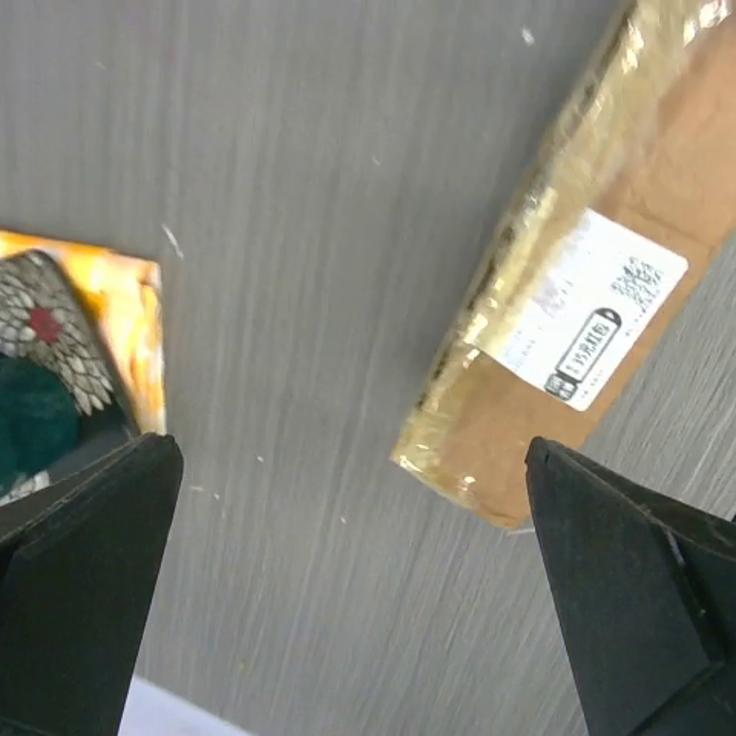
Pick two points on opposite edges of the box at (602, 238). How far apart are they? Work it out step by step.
True span ≈ 7.8 cm
Endpoints: (523, 186), (687, 295)
Span in the image = sqrt((687 - 523)^2 + (295 - 186)^2) = 197 px
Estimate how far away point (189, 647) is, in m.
0.530
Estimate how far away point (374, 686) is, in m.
0.474
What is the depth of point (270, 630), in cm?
48.9
